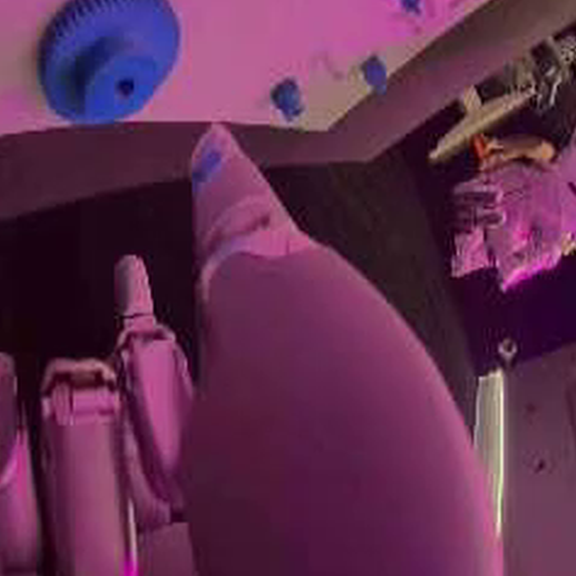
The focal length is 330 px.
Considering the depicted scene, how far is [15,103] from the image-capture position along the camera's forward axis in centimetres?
10.1

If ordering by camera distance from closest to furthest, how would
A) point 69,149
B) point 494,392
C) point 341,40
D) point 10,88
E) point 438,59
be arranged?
1. point 10,88
2. point 69,149
3. point 341,40
4. point 438,59
5. point 494,392

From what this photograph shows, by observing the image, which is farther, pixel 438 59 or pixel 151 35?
pixel 438 59

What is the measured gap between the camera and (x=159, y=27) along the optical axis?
4.35 inches

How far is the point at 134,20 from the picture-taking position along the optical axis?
3.98 inches

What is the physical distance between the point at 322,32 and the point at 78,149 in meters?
0.17

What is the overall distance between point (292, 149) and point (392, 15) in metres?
0.20

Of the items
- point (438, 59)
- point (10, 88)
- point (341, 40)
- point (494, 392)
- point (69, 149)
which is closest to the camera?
point (10, 88)

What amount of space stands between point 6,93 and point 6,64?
0.01 metres

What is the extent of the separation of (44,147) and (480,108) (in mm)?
1733

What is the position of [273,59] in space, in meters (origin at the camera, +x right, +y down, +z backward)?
(-0.005, -0.122, -0.201)

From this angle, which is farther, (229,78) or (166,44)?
(229,78)

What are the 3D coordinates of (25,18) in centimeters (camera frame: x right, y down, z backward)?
(-8.6, -8.0, -7.6)

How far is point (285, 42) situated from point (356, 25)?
0.204ft

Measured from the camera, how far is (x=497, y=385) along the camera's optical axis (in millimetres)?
2378

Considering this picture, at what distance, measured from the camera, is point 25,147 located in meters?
0.13

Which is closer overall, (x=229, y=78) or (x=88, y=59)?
(x=88, y=59)

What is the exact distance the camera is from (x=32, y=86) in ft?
0.33

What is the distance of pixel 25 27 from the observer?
0.08 meters

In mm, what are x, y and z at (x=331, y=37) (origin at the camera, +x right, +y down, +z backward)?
(36, -142, -212)

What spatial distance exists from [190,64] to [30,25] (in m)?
0.09

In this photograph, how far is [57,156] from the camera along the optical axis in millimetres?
156

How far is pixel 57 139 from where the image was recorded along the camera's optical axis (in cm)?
14.5
